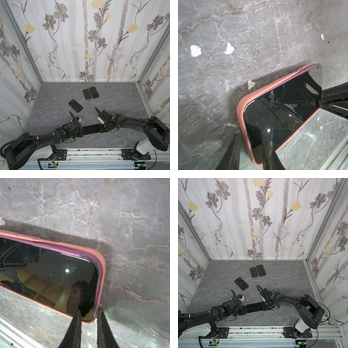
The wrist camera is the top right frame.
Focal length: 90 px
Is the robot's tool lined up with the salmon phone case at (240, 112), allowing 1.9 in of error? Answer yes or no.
Yes.

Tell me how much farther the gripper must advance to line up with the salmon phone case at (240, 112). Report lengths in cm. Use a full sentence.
Only counting the approach direction, the salmon phone case at (240, 112) is forward of the fingertip plane by 0.5 cm.

